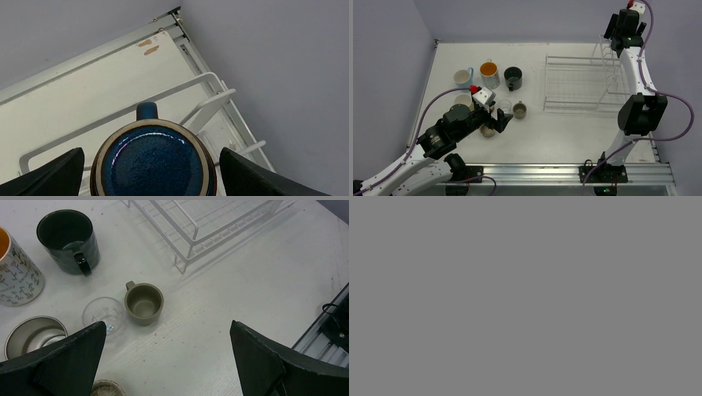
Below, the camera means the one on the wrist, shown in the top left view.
How far away from the fingertips is the navy cup at <154, 183>?
A) 38 millimeters B) 89 millimeters C) 58 millimeters

A

